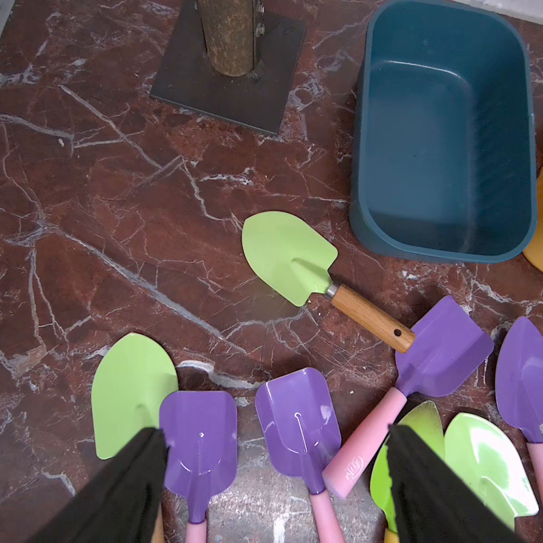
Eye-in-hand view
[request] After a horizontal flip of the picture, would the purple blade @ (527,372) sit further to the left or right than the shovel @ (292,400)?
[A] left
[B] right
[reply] [A] left
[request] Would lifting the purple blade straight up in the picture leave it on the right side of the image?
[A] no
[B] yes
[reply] [B] yes
